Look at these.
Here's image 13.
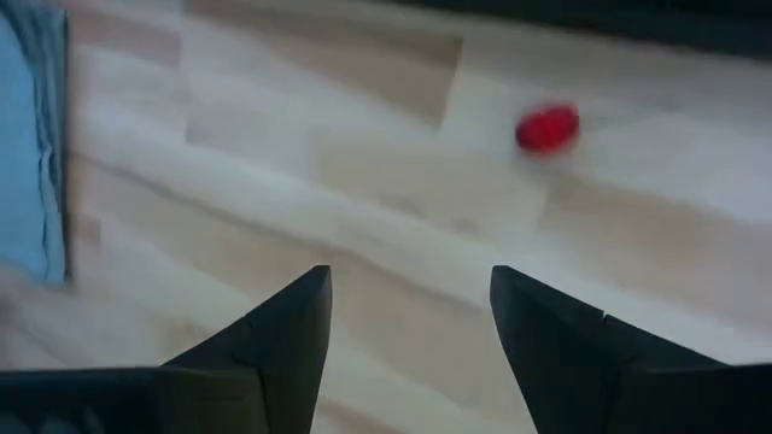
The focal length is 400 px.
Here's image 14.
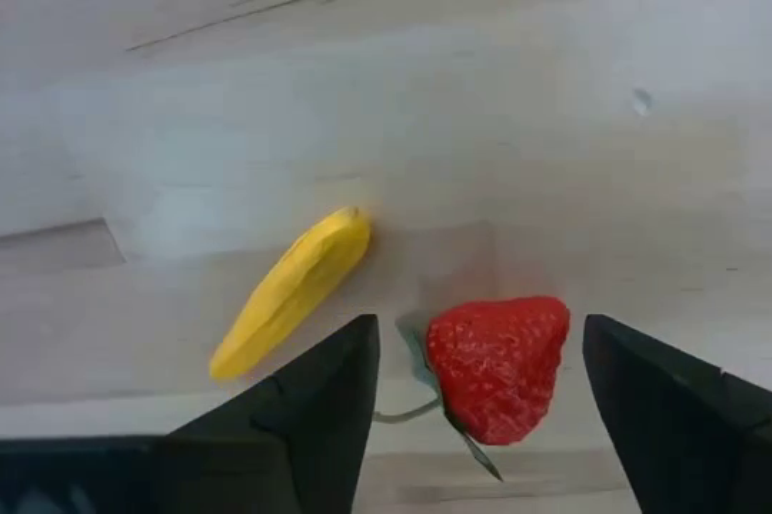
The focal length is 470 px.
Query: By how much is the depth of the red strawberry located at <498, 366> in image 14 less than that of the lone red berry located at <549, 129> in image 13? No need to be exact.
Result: 0.06 m
